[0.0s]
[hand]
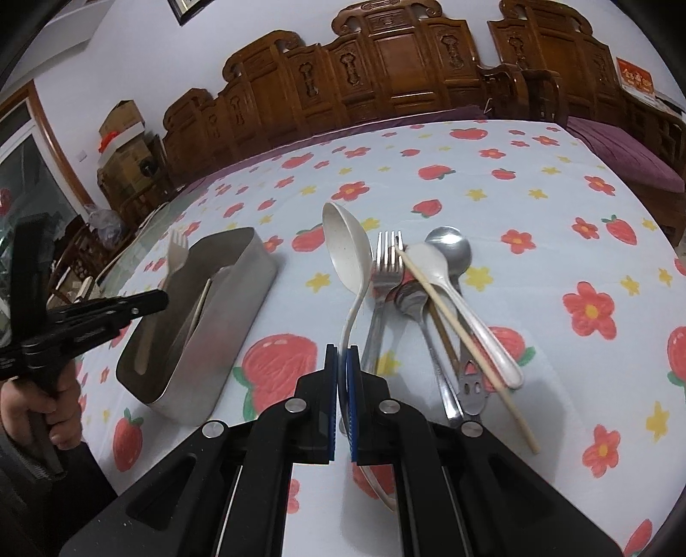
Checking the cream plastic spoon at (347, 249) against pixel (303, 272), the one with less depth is the cream plastic spoon at (347, 249).
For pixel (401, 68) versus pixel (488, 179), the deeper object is pixel (401, 68).
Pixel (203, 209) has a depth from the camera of 59 centimetres.
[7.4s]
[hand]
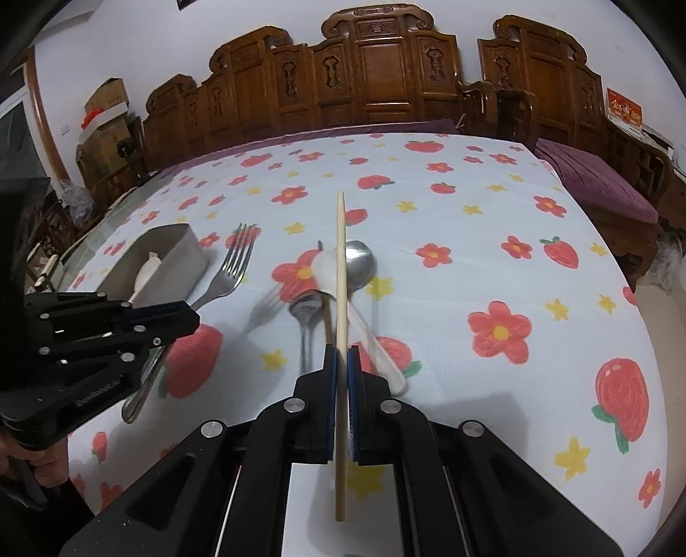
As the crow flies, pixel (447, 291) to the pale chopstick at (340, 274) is 11 centimetres.
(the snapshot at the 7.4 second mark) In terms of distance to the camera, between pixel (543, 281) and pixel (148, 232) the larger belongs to pixel (148, 232).
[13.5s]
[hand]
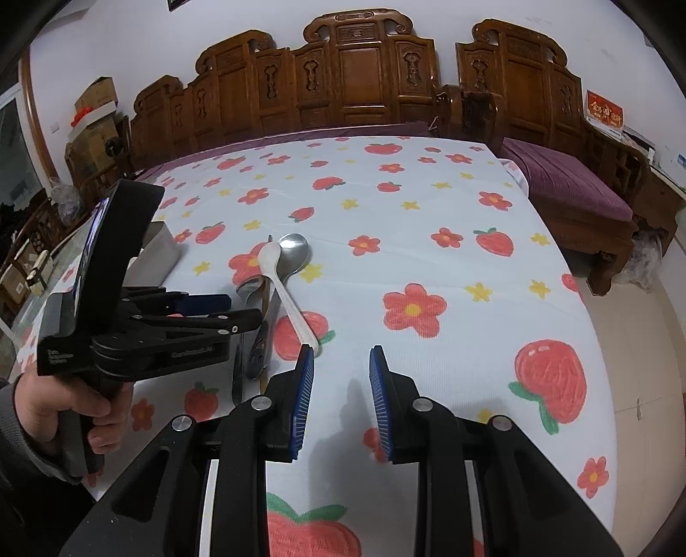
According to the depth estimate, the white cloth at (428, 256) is 26 centimetres from the camera.
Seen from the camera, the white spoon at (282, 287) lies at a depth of 24 centimetres.
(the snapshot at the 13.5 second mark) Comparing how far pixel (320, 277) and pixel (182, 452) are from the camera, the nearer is pixel (182, 452).
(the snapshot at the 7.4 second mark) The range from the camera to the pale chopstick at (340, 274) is 14 centimetres.
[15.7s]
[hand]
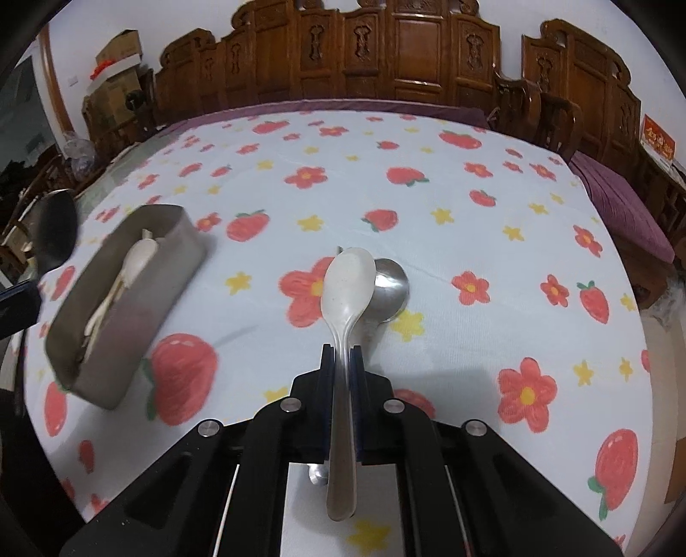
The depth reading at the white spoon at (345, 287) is 14 centimetres.
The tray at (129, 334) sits 17 centimetres from the camera.
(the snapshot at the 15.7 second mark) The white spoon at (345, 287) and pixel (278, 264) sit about 11 centimetres from each other.
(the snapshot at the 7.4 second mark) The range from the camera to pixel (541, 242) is 23 centimetres.
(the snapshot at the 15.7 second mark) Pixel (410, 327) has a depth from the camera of 18 centimetres.
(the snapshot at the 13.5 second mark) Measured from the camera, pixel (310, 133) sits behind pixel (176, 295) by 85 centimetres.
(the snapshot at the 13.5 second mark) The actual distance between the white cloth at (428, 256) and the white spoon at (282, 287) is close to 15 centimetres.
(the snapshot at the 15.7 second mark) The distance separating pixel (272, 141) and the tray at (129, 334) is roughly 40 centimetres.
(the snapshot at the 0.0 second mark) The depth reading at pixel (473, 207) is 26 centimetres.
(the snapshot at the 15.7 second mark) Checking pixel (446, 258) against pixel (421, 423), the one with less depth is pixel (421, 423).
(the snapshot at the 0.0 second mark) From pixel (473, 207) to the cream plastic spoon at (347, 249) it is 19 centimetres.
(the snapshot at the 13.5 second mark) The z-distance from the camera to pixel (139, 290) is 18 centimetres.
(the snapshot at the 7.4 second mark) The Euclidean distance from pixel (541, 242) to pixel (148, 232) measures 49 centimetres.
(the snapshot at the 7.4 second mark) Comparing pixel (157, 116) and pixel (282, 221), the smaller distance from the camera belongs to pixel (282, 221).
